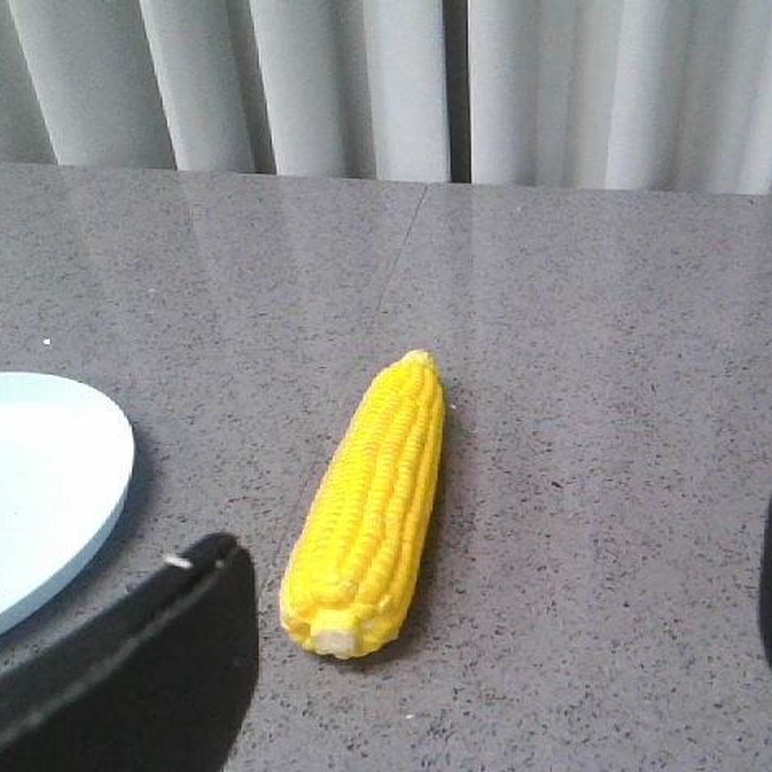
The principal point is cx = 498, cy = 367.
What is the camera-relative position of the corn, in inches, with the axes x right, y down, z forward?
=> (-2.1, 3.0, 11.4)
